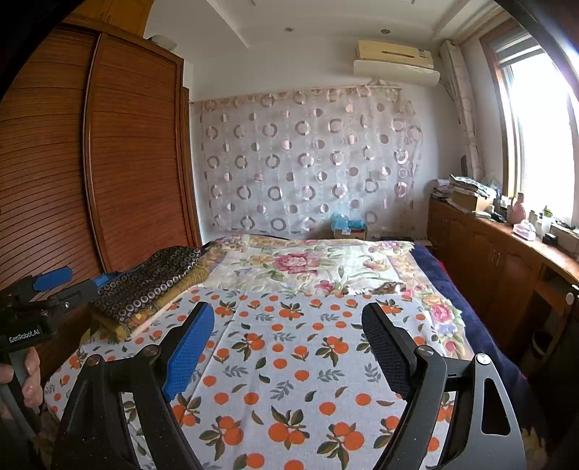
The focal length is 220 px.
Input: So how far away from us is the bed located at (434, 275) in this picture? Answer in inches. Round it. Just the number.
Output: 37
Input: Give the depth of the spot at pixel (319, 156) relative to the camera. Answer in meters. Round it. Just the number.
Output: 1.92
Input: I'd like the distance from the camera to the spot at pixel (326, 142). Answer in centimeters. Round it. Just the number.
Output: 187
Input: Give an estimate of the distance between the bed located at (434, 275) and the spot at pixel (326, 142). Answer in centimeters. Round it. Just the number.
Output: 147
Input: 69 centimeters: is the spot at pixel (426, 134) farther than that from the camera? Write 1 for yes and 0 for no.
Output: 1
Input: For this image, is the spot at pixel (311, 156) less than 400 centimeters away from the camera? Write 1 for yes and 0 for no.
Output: 1
